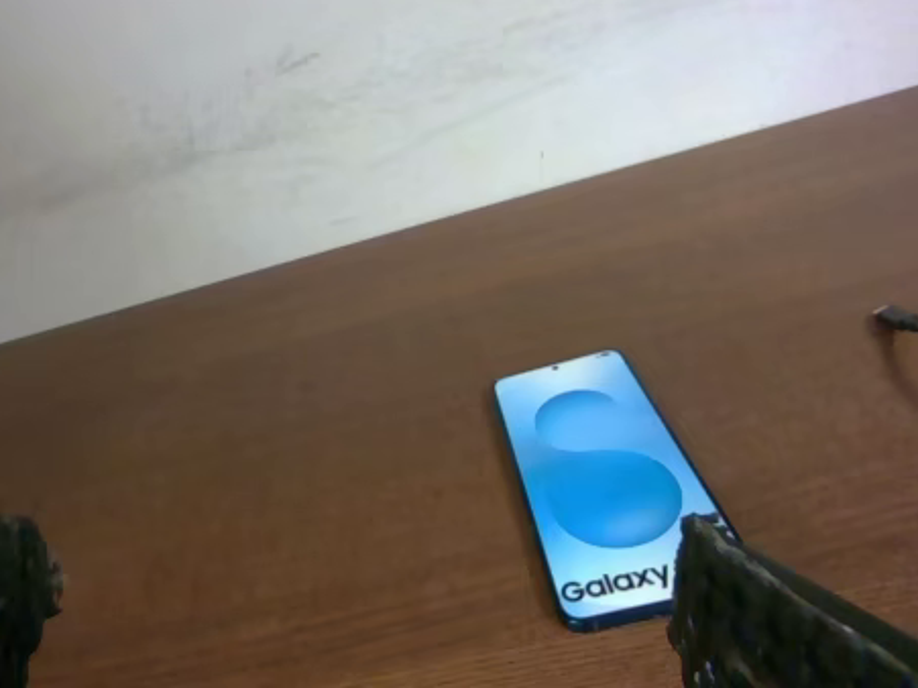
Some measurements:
For a two-finger grasp, how wide is the phone in inches?
Answer:
2.9 inches
How much distance separates the camera from the phone in inches?
Answer:
11.7 inches
